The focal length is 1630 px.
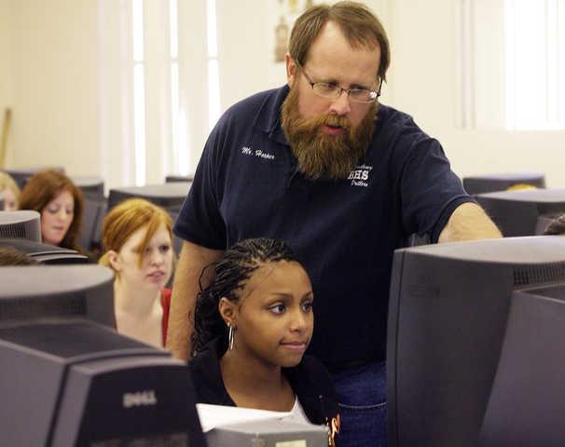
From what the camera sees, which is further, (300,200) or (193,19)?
(193,19)

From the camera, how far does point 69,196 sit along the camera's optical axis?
25.7 feet

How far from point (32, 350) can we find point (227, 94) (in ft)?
32.3

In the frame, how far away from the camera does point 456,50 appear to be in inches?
383

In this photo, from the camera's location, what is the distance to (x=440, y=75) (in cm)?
989

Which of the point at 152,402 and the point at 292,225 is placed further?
the point at 292,225

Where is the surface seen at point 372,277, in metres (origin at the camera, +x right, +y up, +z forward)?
(0.18, -0.11, 3.26)

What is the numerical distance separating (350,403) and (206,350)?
1.00 ft

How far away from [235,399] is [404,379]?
0.83m

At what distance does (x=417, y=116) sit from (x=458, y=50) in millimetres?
534

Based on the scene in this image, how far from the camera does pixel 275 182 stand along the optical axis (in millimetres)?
3345

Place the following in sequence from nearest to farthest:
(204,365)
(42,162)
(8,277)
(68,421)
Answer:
1. (68,421)
2. (8,277)
3. (204,365)
4. (42,162)

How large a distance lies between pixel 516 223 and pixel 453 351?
2106 millimetres

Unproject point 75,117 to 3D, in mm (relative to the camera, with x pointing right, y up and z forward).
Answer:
(-1771, 903, 13950)

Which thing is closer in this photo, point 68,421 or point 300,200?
point 68,421

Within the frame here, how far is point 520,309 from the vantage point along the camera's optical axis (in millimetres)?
2229

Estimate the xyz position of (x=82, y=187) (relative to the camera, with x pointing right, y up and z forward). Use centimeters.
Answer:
(-115, 21, 942)

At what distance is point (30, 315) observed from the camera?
1.85 m

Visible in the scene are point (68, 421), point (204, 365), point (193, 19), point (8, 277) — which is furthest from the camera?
point (193, 19)

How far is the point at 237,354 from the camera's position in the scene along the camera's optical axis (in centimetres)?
326

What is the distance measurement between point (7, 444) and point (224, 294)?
1.63 metres

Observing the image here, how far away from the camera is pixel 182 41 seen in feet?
38.8

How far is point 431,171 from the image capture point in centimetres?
319
